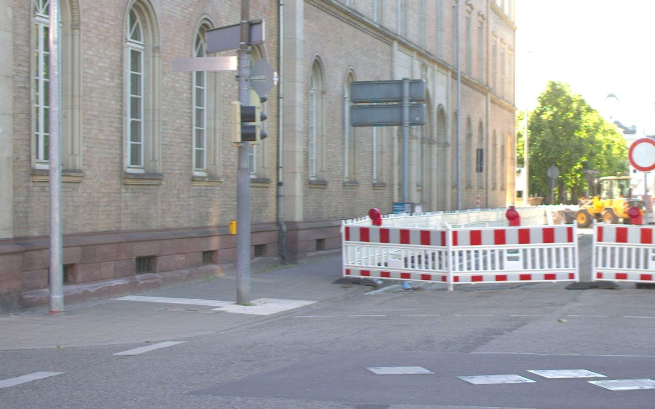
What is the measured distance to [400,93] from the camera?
105ft

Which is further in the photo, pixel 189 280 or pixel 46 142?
pixel 189 280

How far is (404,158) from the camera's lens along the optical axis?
126 feet

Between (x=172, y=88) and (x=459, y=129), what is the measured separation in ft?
86.1

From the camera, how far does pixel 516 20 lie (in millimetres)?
65305

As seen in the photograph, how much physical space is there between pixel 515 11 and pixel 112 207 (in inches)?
1825

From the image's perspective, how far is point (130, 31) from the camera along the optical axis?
2038 centimetres

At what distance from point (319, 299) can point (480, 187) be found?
105 ft

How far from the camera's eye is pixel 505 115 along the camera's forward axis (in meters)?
61.6

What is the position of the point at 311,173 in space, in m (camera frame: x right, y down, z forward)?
(-0.33, -0.66, 28.88)

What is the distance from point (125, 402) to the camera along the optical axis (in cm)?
974

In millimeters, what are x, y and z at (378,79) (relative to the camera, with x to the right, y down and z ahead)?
(1324, -3219, 35268)

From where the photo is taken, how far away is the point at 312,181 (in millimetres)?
28910

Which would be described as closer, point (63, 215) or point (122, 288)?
point (63, 215)

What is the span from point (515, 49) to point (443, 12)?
21.9 m

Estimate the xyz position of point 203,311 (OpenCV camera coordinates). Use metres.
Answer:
(-1.65, 1.41, 18.16)

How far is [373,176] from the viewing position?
34720mm

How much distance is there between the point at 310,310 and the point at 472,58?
3274 cm

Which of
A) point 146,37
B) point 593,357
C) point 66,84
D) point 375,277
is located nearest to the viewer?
point 593,357

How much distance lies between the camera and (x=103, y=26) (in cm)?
1954

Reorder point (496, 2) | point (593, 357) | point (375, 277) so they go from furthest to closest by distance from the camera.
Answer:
point (496, 2), point (375, 277), point (593, 357)

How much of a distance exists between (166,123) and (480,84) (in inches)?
1243

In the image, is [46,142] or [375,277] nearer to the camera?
[46,142]
